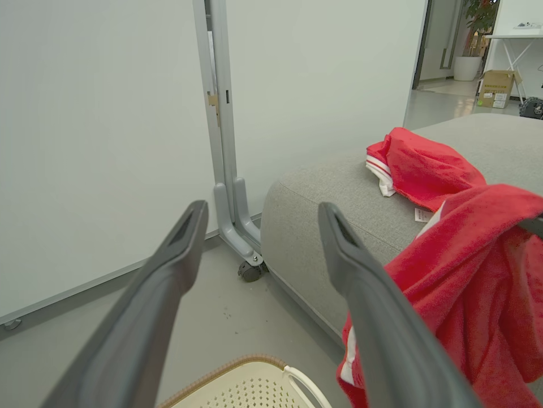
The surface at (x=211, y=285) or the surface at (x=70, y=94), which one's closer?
The surface at (x=70, y=94).
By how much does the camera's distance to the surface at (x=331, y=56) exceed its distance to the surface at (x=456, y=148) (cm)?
23.9 centimetres.
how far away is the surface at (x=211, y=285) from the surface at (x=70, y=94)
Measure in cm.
57.1 centimetres.
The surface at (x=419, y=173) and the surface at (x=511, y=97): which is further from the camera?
The surface at (x=511, y=97).
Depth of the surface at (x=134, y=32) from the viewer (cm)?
55.2 centimetres.
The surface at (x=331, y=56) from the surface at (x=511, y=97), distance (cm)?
349.6 centimetres.
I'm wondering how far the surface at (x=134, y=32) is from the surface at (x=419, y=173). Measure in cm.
62.1 centimetres.
